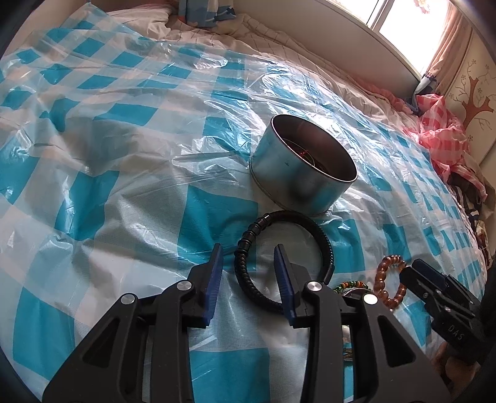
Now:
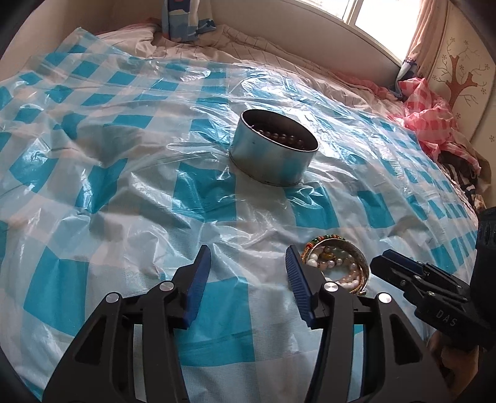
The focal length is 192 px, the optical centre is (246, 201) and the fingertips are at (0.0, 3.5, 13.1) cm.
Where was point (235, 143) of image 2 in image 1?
[259, 155]
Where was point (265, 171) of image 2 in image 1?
[294, 198]
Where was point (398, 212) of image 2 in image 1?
[416, 248]
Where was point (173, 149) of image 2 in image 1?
[179, 165]
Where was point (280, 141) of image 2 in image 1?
[315, 163]
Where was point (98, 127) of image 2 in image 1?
[88, 120]
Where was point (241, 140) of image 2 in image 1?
[268, 154]
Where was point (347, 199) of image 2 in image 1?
[374, 234]
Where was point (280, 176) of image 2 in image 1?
[310, 206]
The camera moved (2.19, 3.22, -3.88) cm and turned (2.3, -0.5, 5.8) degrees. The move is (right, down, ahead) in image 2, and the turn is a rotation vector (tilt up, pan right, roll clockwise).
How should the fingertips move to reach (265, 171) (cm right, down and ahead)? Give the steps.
Match in image 1: (294, 198)
Lens distortion: small
With the camera's turn undone = (294, 198) rotated by (-2.3, 0.5, -5.8) degrees = (296, 201)
Parallax in x = 296 - 265 = 31 px
Pixels from centre = 296 - 246 = 50 px
Depth = (focal length * move right - pixels from centre * move ahead) / parallax = (192 * 2.19 - 50 * (-3.88)) / 31 = (420.48 - (-194)) / 31 = 614.48 / 31 = 19.8 cm
Right of the camera = (x - centre x) * depth / focal length = (265 - 246) * 19.8 / 192 = 2.0 cm
Down from the camera = (y - centre y) * depth / focal length = (171 - 201) * 19.8 / 192 = -3.1 cm
Offset = (right, down, depth) - fingertips = (2.0, -3.1, 19.8) - (0.0, 3.5, 13.1) = (2.0, -6.6, 6.7) cm
Between the fingers? no
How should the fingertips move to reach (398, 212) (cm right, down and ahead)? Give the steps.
Match in image 1: (416, 248)
Lens distortion: too large to triangulate
Depth ≈ 21.5 cm
Right of the camera ≈ 22.2 cm
Down from the camera ≈ 1.5 cm
Offset = (right, down, depth) - fingertips = (22.2, 1.5, 21.5) - (0.0, 3.5, 13.1) = (22.2, -2.0, 8.4) cm
Between the fingers? no
